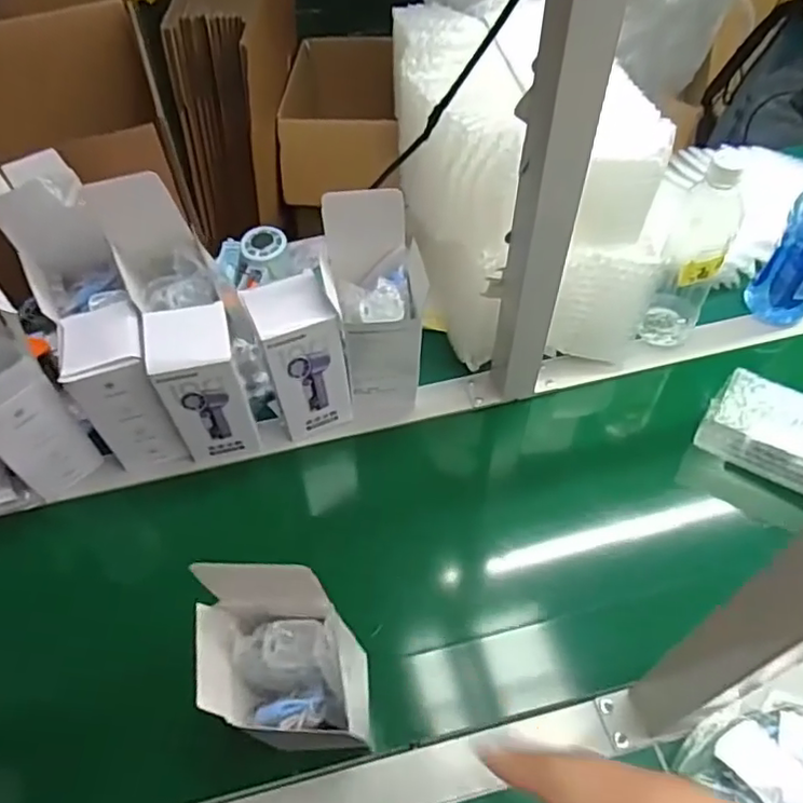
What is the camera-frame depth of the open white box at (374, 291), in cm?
62.3
